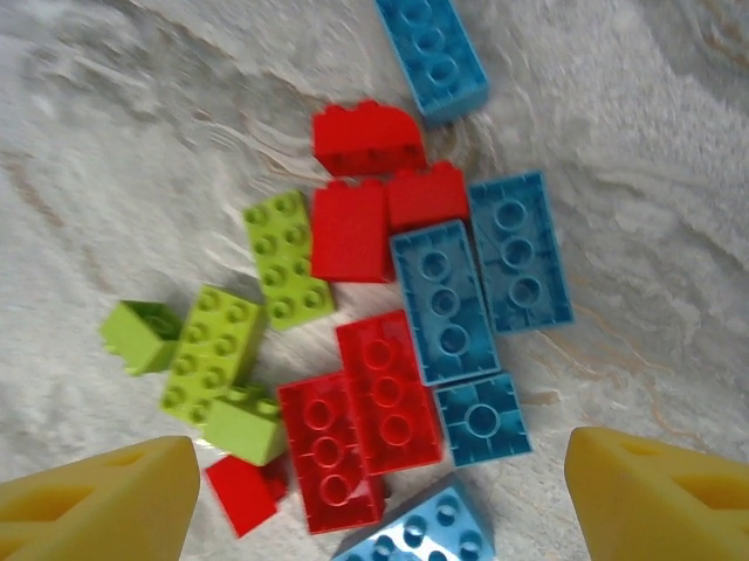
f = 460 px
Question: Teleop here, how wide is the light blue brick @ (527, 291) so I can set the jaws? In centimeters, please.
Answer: I'd say 3.1 centimeters.

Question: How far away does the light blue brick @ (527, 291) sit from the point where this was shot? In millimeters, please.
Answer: About 186 millimeters.

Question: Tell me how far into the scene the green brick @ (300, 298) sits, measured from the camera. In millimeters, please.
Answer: Maybe 213 millimeters.

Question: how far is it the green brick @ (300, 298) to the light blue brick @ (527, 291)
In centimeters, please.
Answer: approx 10.0 centimeters

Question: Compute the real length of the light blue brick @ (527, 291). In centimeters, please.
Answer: Around 6.3 centimeters long.

